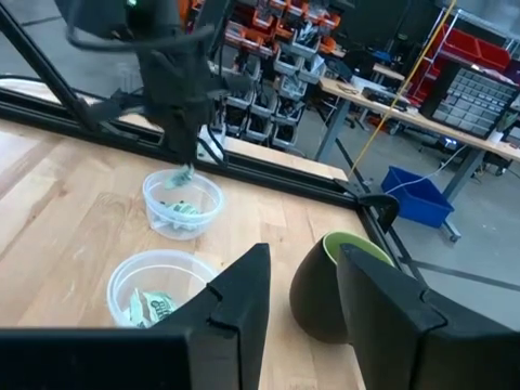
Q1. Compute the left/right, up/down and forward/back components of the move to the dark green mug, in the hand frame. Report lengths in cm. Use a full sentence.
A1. Your fingertips get to the dark green mug if you move the hand 3.7 cm right, 17.1 cm down and 20.3 cm forward.

